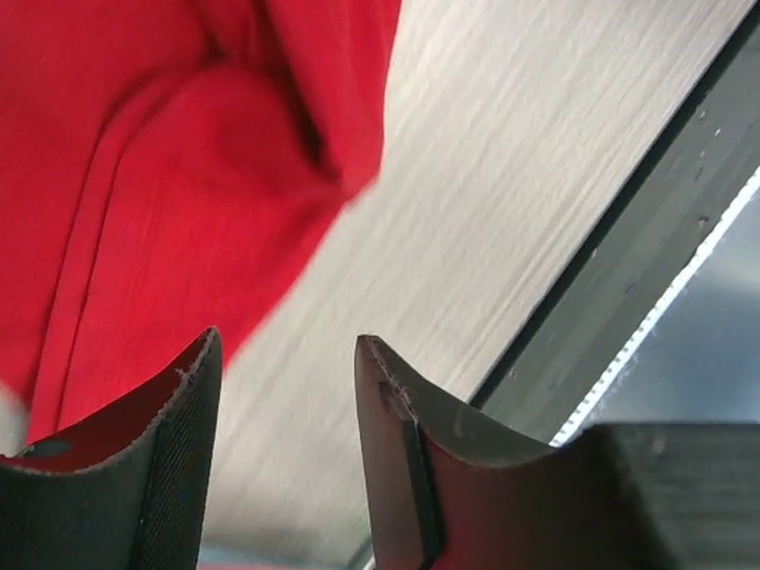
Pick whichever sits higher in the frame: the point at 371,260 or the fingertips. The point at 371,260.
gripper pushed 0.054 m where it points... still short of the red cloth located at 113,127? Yep.
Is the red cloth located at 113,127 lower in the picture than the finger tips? Nope.
